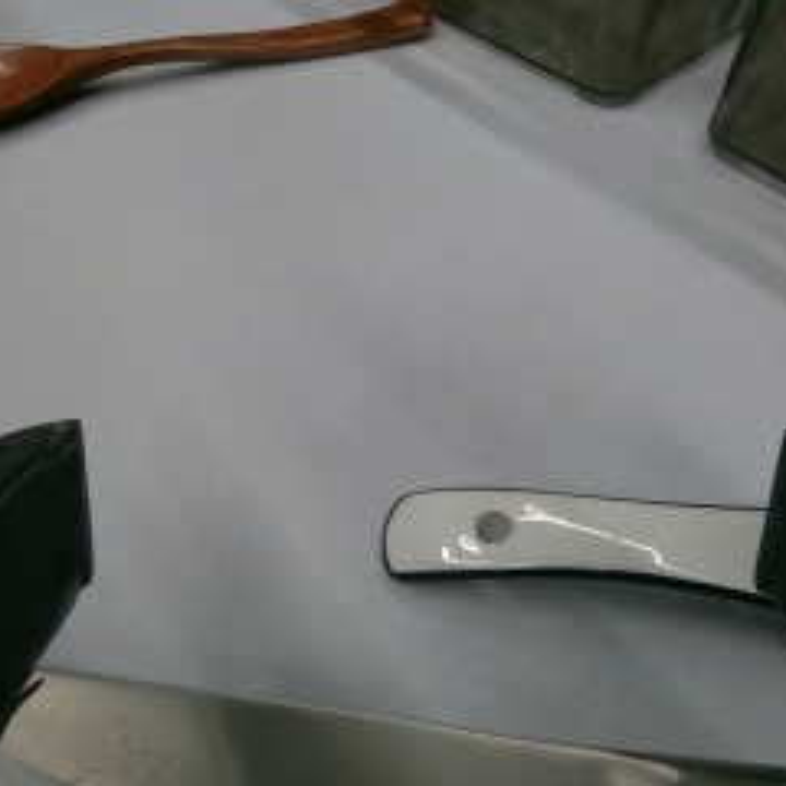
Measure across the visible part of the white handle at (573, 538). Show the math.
Actual span ~ 1.2 cm
Edge pixels: (571, 571), (576, 496)
Span in the image = sqrt((576 - 571)**2 + (571 - 496)**2) = 75 px
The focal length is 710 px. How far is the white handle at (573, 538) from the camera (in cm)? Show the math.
Depth = focal length * actual span / span in the image = 710 * 1.2 / 75 = 11.4 cm
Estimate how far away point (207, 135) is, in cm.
21.1
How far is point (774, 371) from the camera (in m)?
0.145
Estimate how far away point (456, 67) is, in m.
0.220
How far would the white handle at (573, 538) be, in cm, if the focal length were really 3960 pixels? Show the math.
Depth = focal length * actual span / span in the image = 3960 * 1.2 / 75 = 63.4 cm
